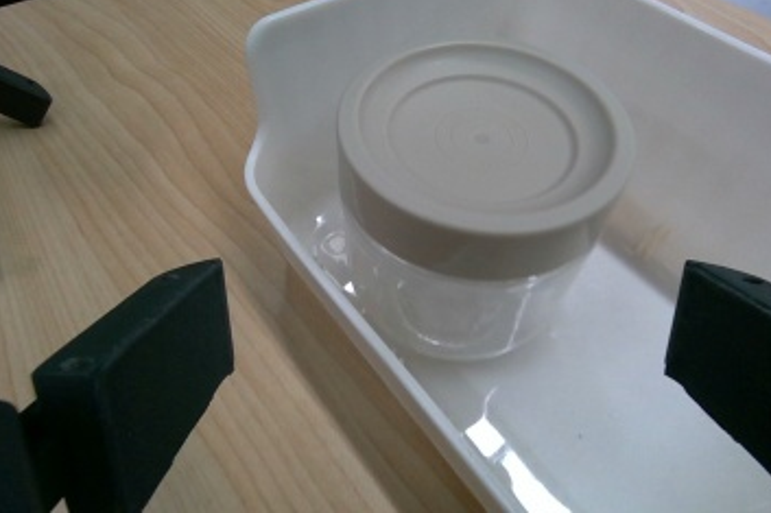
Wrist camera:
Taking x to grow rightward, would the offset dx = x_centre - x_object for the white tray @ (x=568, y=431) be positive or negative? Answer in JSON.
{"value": "negative"}
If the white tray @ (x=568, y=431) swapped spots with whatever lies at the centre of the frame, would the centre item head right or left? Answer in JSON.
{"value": "right"}
